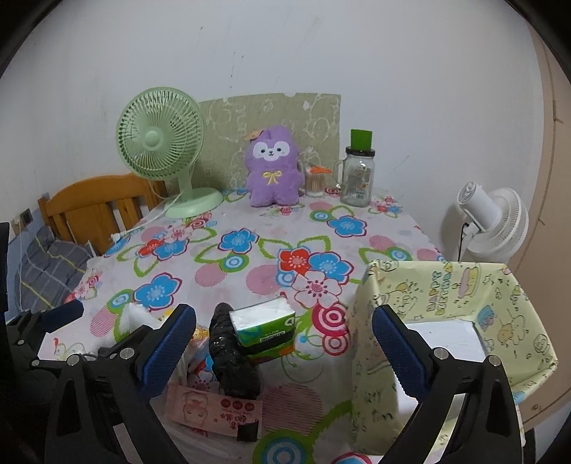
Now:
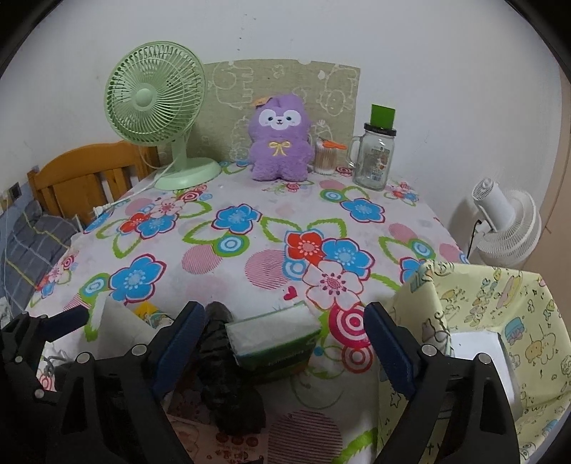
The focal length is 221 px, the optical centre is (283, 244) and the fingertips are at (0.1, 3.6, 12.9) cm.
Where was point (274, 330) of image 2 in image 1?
[263, 314]
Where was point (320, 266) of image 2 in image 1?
[306, 275]
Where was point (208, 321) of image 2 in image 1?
[217, 315]
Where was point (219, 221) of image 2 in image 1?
[224, 243]
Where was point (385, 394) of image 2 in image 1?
[354, 368]
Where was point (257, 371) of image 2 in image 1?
[253, 348]
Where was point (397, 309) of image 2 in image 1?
[357, 302]
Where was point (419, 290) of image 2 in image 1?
[366, 282]
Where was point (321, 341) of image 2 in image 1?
[305, 332]
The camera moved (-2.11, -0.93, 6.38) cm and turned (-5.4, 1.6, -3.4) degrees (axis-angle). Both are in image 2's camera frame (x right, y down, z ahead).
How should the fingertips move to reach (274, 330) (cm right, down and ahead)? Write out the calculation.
In image 1: (263, 314)
Lens distortion: small
Corrected for the turn = (263, 314) rotated by (5.4, -1.6, 3.4) degrees = (254, 290)
Shift in y = 290 − 330 = -40 px
Pixels from centre = 290 − 244 = 46 px
Depth = (focal length × move down − pixels from centre × move ahead) ÷ shift = (221 × (-0.93) − 46 × 6.38) ÷ (-40) = (-205.53 − 293.48) ÷ (-40) = -499.01 ÷ (-40) = 12.5 cm
Right of the camera ≈ -0.6 cm
Down from the camera ≈ 5.2 cm
Offset = (right, down, depth) − fingertips = (-0.6, 5.2, 12.5) − (0.1, 3.6, 12.9) = (-0.7, 1.6, -0.4) cm
If I closed now, would that point be between the fingertips? maybe
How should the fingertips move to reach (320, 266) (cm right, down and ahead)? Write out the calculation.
In image 1: (306, 275)
Lens distortion: small
Corrected for the turn = (306, 275) rotated by (5.4, -1.6, 3.4) degrees = (298, 255)
Shift in x = 298 − 320 = -22 px
Pixels from centre = 298 − 283 = 15 px
Depth = (focal length × move right − pixels from centre × move ahead) ÷ shift = (221 × (-2.11) − 15 × 6.38) ÷ (-22) = (-466.31 − 95.7) ÷ (-22) = -562.01 ÷ (-22) = 25.5 cm
Right of the camera = (x − centre x) × depth ÷ focal length = (320 − 283) × 25.5 ÷ 221 = 4.3 cm
Down from the camera = (y − centre y) × depth ÷ focal length = (266 − 244) × 25.5 ÷ 221 = 2.5 cm
Offset = (right, down, depth) − fingertips = (4.3, 2.5, 25.5) − (0.1, 3.6, 12.9) = (4.2, -1.1, 12.6) cm
If I closed now, would that point be between the fingertips? no
